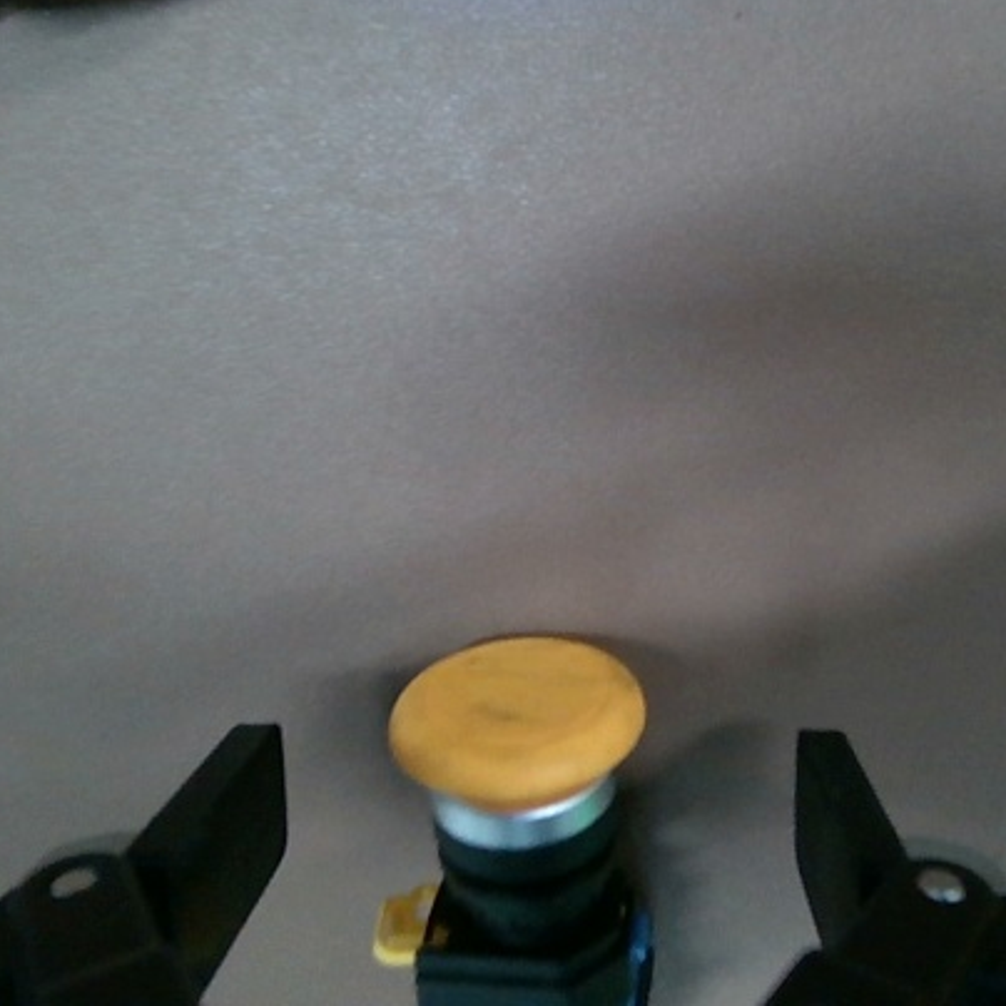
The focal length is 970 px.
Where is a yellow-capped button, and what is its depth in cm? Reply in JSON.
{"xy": [521, 735], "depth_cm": 14.2}
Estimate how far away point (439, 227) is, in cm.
15.2
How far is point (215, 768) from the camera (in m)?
0.135
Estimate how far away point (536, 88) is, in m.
0.146
